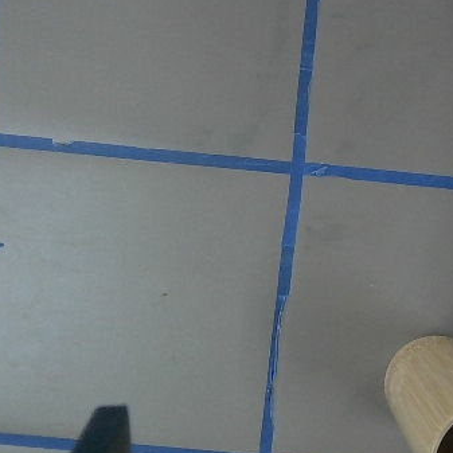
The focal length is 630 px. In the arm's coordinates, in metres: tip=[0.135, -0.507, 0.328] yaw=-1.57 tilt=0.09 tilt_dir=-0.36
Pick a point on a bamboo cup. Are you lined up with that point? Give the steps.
Bamboo cup: at (436, 381)
Going straight down, the gripper lands at: (273, 253)
Gap right in the image ≈ 0.106 m
Gap up in the image ≈ -0.080 m
Image right, in the arm's axes = (cos(yaw), sin(yaw)) = (cos(-1.57), sin(-1.57)) = (0.001, -1.000)
Image up, in the arm's axes = (-sin(yaw), cos(yaw)) = (1.000, 0.001)
Move = gap right × image right + gap up × image up = 0.106 × (0.001, -1.000) + (-0.080) × (1.000, 0.001) = (-0.080, -0.106) m
Target = tip + move = (0.135, -0.507) + (-0.080, -0.106) = (0.055, -0.613) m
Distance to move = √((-0.080)² + (-0.106)²) = 0.133 m
Lined up (within 0.02 m)? 0.133 ≥ 0.02, so no
